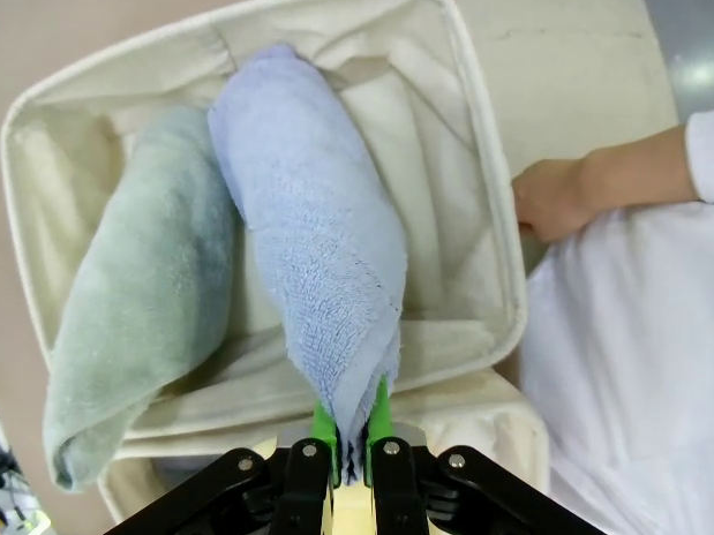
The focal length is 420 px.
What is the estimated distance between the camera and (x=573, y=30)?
1077 millimetres

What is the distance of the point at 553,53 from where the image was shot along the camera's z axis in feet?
3.581

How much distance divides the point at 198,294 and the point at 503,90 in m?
1.140

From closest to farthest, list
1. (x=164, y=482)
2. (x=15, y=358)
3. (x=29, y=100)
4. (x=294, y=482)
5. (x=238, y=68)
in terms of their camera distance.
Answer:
(x=294, y=482), (x=29, y=100), (x=238, y=68), (x=164, y=482), (x=15, y=358)

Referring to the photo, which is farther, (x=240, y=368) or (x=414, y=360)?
(x=240, y=368)

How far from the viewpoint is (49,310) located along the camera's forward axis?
0.206 meters

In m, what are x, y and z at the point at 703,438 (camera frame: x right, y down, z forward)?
(0.187, 0.090, 0.157)

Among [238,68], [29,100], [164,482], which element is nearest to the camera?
[29,100]

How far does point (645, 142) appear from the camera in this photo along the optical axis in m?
0.263

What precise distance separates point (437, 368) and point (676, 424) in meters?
0.149

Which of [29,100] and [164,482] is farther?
[164,482]

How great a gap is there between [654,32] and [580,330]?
1.491 meters

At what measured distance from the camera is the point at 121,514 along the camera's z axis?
8.66 inches

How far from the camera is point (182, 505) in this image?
0.080 m

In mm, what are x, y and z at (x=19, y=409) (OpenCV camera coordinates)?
(-394, 163, 355)

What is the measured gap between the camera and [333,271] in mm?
137

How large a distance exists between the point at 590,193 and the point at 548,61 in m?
1.045

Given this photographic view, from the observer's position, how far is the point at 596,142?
1.131 metres

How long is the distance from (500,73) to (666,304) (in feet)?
3.574

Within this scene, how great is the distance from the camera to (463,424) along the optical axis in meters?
0.202

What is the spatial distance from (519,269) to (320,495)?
17.2 cm

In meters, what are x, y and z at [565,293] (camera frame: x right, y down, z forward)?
(0.169, 0.020, 0.313)
